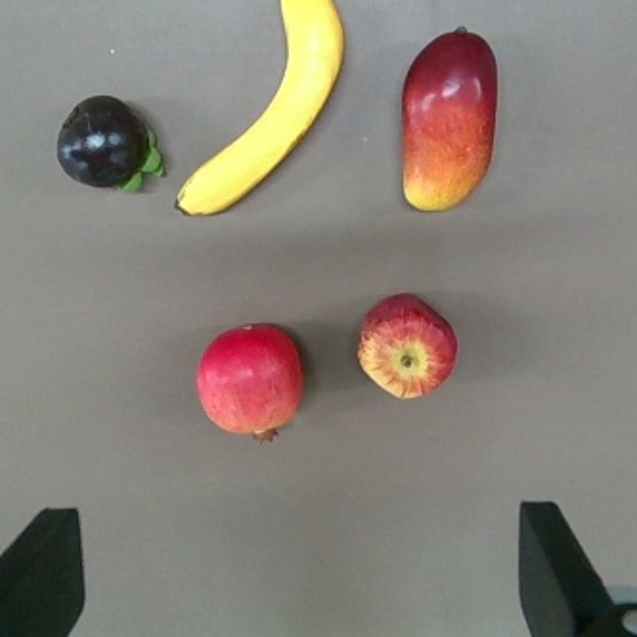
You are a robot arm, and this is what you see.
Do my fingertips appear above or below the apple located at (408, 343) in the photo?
In the photo, the fingertips are below the apple located at (408, 343).
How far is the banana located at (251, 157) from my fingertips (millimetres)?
Distance is 368 millimetres.
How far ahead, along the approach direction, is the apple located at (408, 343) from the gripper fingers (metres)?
0.343 metres in the pointing direction.
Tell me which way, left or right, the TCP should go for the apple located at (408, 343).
Easy: right.
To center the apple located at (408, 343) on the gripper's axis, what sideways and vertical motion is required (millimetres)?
Move the gripper 48 millimetres right and 38 millimetres down.
